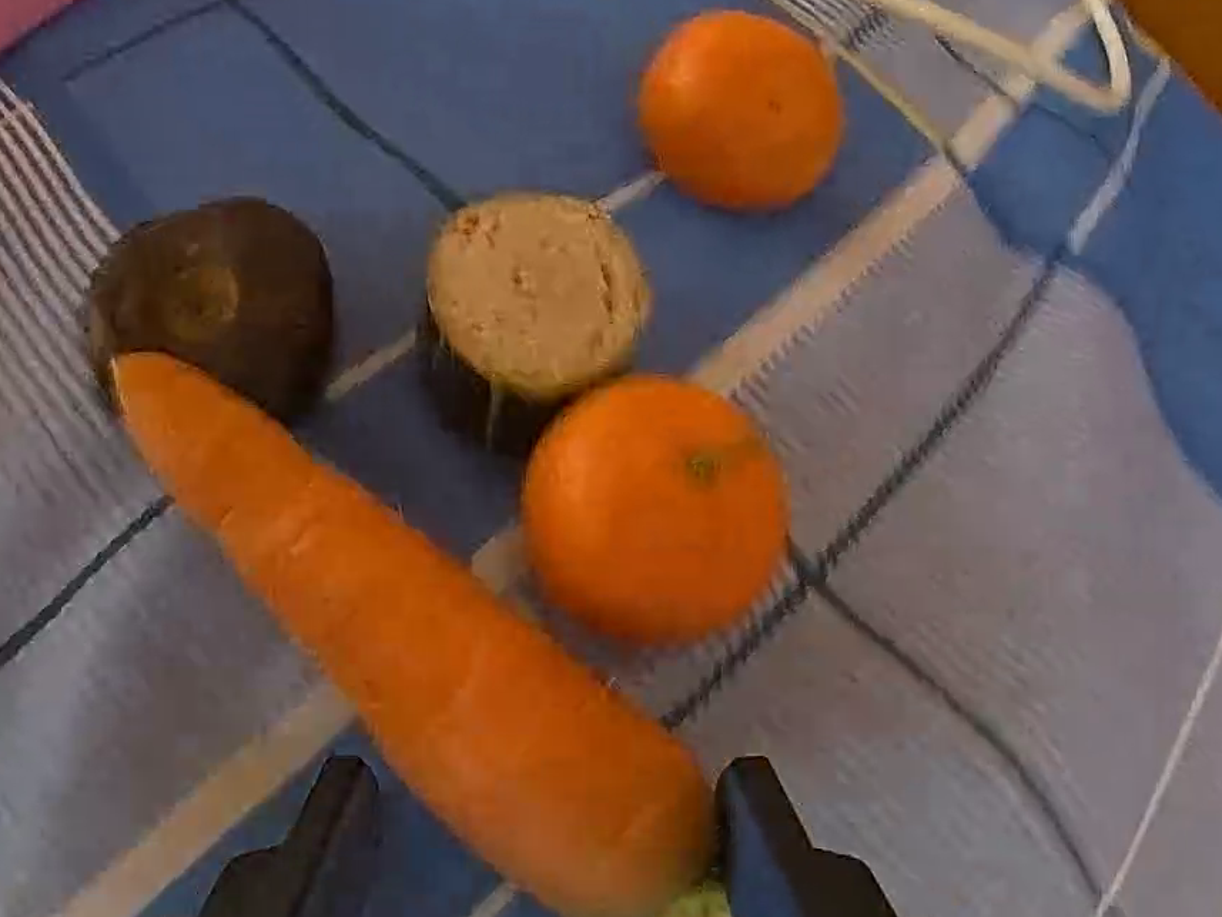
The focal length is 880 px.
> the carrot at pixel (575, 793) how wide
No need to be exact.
Roughly 2 cm.
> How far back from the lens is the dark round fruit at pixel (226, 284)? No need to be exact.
About 12 cm from the camera.
